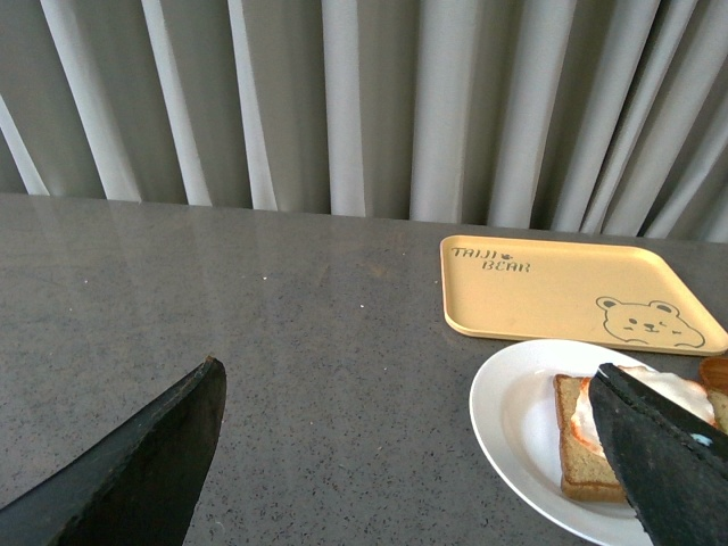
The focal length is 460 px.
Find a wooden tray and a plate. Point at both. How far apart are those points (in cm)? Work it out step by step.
Wooden tray: pixel (509, 289), depth: about 56.9 cm
Plate: pixel (512, 391), depth: about 40.2 cm
Gap across the image: about 10.1 cm
Depth gap = 56.9 - 40.2 = 16.7 cm
Total distance = sqrt(gap across the image^2 + depth gap^2) = sqrt(10.1^2 + 16.7^2) = 19.5 cm
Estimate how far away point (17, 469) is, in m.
0.348
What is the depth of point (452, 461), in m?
0.359
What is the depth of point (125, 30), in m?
0.643
